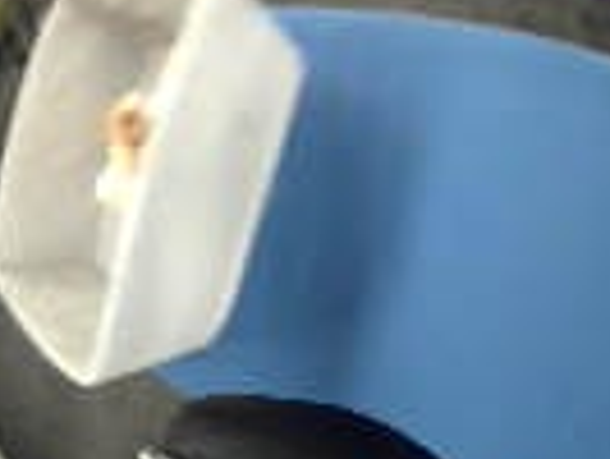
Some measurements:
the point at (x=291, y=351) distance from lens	36 centimeters
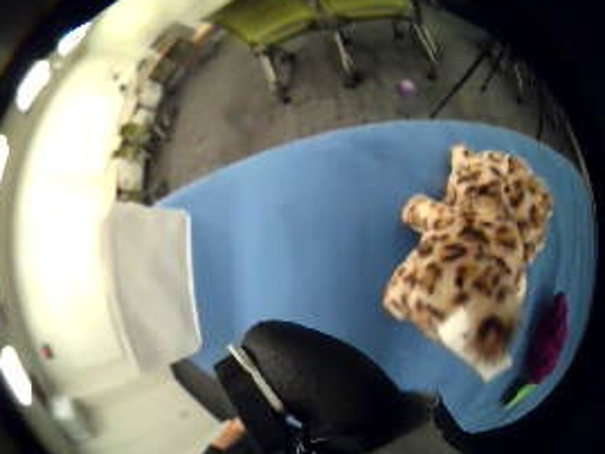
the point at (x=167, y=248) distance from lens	26 centimeters
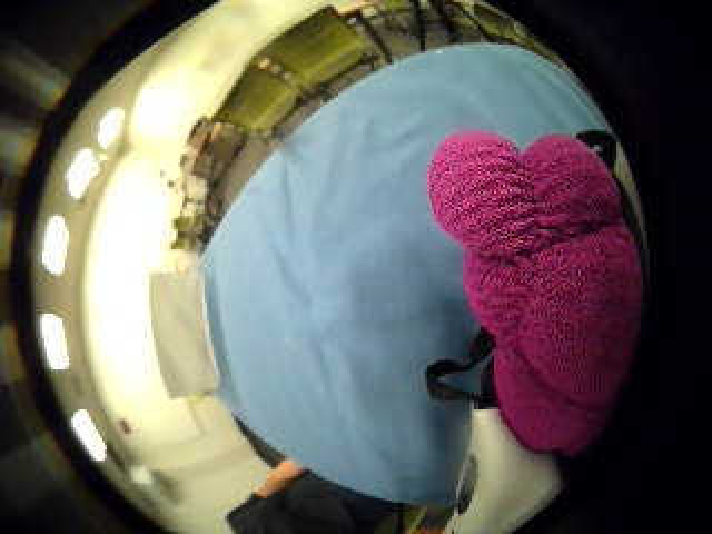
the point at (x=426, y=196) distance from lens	12 centimeters
